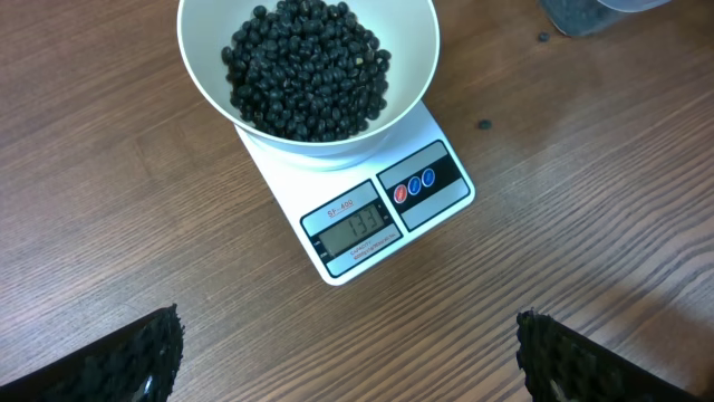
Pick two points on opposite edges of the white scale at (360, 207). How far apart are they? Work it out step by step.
Real span ≈ 15.0 cm
Edge pixels: (283, 209), (434, 121)
Span in pixels = √((434 - 283)² + (209 - 121)²) = 175 px
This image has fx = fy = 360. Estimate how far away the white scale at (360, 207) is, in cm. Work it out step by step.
Distance from the camera = focal length × real span / span in pixels = 360 × 15.0 / 175 = 30.9 cm
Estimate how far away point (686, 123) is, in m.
0.38
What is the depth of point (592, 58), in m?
0.38
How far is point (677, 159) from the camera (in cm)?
37.0
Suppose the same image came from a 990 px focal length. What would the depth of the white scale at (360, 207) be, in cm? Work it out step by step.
Distance from the camera = focal length × real span / span in pixels = 990 × 15.0 / 175 = 84.9 cm
